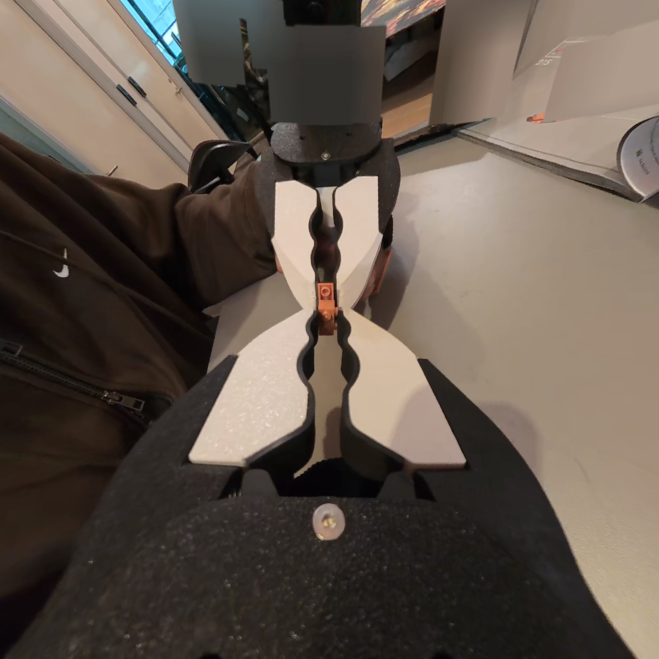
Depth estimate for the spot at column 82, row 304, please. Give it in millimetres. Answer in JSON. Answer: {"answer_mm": 247}
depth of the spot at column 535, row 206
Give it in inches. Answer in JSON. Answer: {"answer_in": 8.0}
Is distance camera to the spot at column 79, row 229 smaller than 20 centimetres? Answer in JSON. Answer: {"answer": false}
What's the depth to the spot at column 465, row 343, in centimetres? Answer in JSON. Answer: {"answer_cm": 18.3}
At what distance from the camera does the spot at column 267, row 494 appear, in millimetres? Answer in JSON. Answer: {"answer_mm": 57}
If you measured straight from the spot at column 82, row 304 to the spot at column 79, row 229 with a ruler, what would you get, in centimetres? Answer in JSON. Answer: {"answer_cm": 8.6}
